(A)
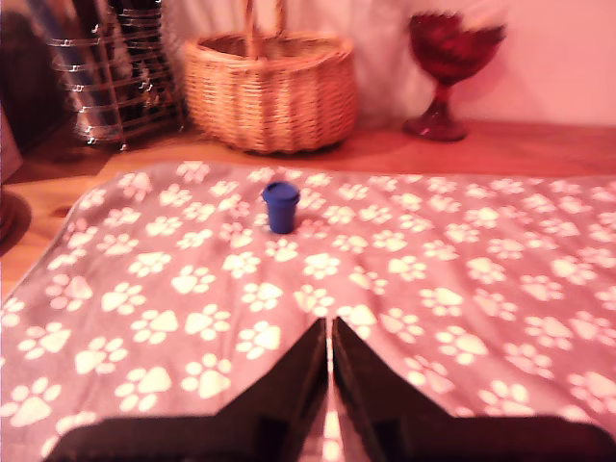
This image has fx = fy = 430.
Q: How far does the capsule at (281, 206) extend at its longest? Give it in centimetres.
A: 4.9 centimetres.
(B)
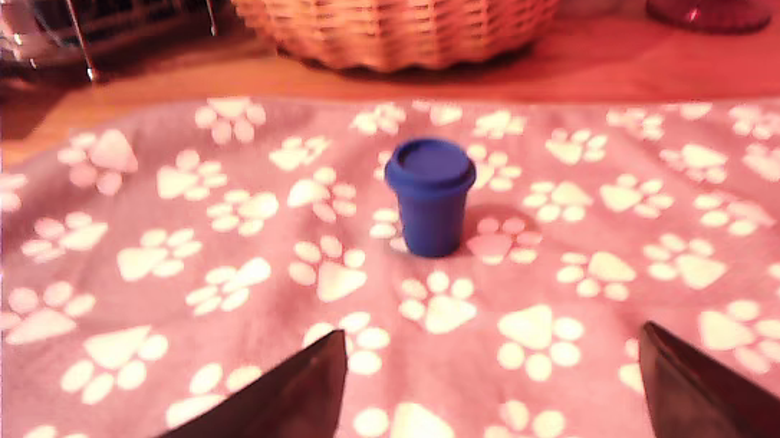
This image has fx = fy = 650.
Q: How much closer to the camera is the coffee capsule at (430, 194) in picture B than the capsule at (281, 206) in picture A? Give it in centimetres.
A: 14.9 centimetres.
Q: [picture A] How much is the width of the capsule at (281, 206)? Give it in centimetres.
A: 2.6 centimetres.
